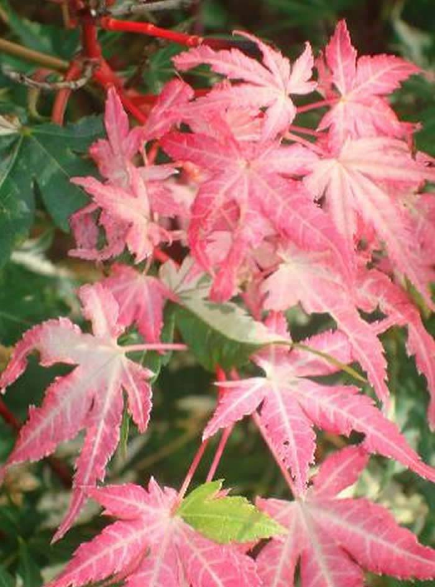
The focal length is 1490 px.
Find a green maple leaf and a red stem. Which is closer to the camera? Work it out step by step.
Green maple leaf: pixel (226, 515), depth ≈ 55.5 cm
Red stem: pixel (150, 31), depth ≈ 61.2 cm
Depths: 55.5 < 61.2
Closer to the camera: green maple leaf
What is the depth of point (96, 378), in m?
0.575
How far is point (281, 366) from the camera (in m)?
0.592
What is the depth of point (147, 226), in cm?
58.5
